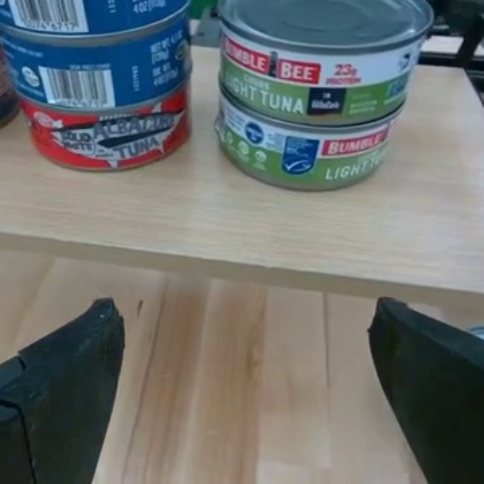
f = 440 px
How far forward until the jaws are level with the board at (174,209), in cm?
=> About 10.3 centimeters along the axis.
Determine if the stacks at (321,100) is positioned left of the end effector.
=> no
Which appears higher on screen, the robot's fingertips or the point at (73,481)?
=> In the photo, the robot's fingertips appear higher than the point at (73,481).
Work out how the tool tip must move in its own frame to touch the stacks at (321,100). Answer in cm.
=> It's 3.7 centimeters to the right, 5.1 centimeters up and 9.1 centimeters forward in the gripper's frame.
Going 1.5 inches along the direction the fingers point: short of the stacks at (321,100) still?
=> yes
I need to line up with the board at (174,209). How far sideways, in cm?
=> Roughly 2.5 centimeters to the left.
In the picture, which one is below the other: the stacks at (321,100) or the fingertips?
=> In the picture, the fingertips are below the stacks at (321,100).
